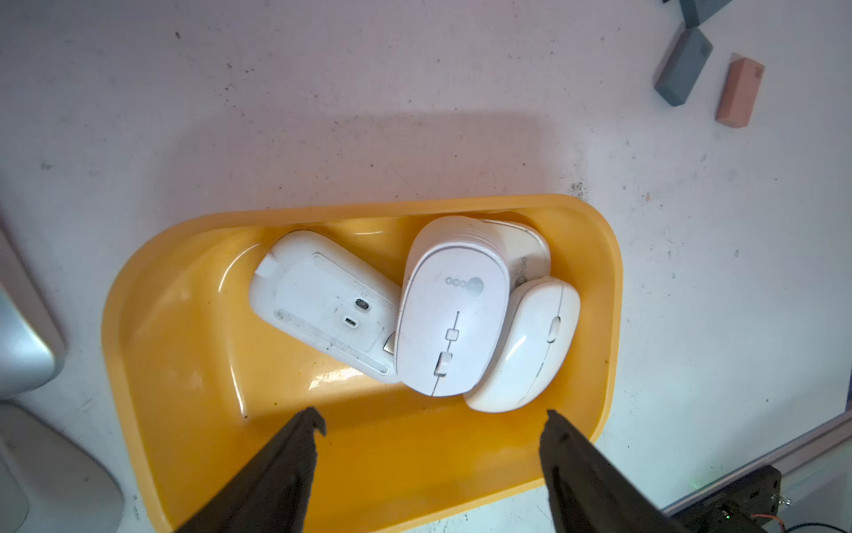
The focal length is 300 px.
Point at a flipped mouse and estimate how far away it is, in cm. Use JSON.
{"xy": [317, 300], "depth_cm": 16.4}
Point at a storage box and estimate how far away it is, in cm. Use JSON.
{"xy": [175, 351], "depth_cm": 14.9}
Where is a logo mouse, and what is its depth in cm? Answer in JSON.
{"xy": [449, 313], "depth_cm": 16.3}
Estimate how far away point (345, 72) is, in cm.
17.4
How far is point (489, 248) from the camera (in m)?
0.16
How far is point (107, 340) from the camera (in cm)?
11.8
